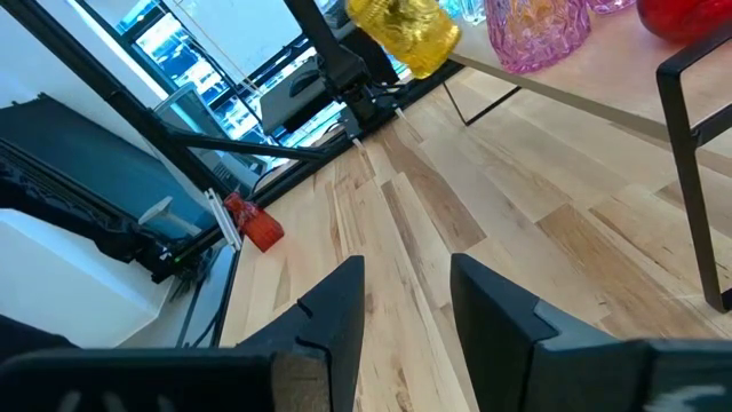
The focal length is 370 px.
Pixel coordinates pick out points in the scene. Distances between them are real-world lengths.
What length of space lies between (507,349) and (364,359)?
0.33 m

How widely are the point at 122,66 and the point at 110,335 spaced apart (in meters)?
2.25

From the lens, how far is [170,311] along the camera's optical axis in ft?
9.81

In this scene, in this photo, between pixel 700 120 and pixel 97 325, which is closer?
pixel 700 120

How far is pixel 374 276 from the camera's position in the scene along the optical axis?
1.488ft

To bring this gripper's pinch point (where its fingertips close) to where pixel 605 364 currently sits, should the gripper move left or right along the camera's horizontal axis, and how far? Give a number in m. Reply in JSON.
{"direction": "right", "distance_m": 0.018}

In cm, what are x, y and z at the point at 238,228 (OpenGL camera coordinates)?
(-29.4, -4.7, -80.2)

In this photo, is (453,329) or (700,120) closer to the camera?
(700,120)

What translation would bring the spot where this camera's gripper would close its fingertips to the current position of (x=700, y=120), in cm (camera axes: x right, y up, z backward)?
(13.4, 5.7, -5.3)

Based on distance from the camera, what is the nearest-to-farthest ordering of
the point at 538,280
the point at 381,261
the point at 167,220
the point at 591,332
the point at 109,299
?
the point at 591,332, the point at 538,280, the point at 381,261, the point at 167,220, the point at 109,299

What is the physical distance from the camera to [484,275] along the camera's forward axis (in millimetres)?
90

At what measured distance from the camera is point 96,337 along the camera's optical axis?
2.93m

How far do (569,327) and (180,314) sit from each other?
330.6cm

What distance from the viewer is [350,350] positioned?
0.252 ft

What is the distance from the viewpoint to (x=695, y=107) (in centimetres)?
17.0

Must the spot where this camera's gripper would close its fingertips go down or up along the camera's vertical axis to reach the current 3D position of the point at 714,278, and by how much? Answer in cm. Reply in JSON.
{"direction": "down", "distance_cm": 2.5}

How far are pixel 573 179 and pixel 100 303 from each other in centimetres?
347.6

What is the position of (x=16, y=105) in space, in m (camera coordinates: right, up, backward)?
(-2.661, 0.748, -2.730)

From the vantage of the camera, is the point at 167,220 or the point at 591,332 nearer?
the point at 591,332

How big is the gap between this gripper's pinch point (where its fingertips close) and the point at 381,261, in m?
0.36

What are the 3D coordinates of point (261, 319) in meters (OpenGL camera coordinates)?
(-0.161, -0.161, -0.528)

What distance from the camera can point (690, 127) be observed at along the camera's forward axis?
0.16m

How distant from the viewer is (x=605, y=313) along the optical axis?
0.895ft

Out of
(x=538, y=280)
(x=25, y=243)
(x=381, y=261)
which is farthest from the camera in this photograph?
(x=25, y=243)

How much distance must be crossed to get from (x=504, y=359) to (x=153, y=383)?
0.194 feet

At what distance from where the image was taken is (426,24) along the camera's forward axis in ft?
1.12

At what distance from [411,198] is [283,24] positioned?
10.579 feet
